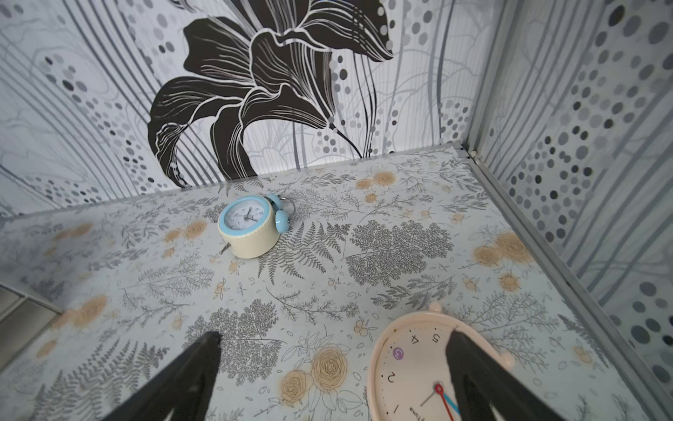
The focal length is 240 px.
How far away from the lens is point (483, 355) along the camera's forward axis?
79 mm

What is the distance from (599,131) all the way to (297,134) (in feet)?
1.46

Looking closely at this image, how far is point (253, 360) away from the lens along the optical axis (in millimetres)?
273

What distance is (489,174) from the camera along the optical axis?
443mm

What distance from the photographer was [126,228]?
45.5 cm

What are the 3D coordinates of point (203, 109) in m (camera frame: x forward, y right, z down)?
(0.446, -0.244, -0.177)

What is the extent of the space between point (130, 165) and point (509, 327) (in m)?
0.71

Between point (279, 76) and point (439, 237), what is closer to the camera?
point (439, 237)

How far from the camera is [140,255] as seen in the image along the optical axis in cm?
40.5

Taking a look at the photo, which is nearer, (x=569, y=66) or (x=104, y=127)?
(x=569, y=66)

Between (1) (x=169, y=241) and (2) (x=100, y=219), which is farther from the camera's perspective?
(2) (x=100, y=219)

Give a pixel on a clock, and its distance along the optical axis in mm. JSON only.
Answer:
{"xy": [407, 365], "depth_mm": 221}

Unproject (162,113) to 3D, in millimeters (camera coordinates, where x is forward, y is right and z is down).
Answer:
(447, -323, -171)

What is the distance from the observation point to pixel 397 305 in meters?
0.29

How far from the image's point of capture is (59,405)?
0.27m

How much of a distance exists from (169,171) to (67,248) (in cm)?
21.9

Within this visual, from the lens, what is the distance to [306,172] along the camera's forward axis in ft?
1.61

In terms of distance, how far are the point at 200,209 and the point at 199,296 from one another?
0.18 metres
